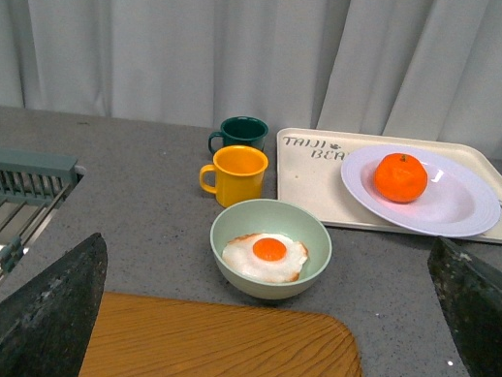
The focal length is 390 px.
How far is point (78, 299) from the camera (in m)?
0.08
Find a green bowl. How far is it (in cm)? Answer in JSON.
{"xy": [256, 215], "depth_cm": 48.3}
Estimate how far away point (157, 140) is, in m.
0.72
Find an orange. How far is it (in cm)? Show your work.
Location: (400, 176)
Endpoints: (382, 160), (418, 196)
Size in the image = √((418 − 382)² + (196 − 160)²) = 51 px
True size ≈ 7.3 cm
Depth = focal length × true size / size in the image = 390 × 7.3 / 51 = 55.8 cm
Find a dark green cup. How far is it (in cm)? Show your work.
Location: (239, 130)
Endpoints: (209, 137), (267, 131)
Size in the image = √((267 − 209)² + (137 − 131)²) = 58 px
True size ≈ 9.4 cm
Depth = focal length × true size / size in the image = 390 × 9.4 / 58 = 63.2 cm
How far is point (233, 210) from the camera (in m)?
0.47
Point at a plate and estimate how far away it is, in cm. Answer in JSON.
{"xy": [458, 205], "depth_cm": 58.7}
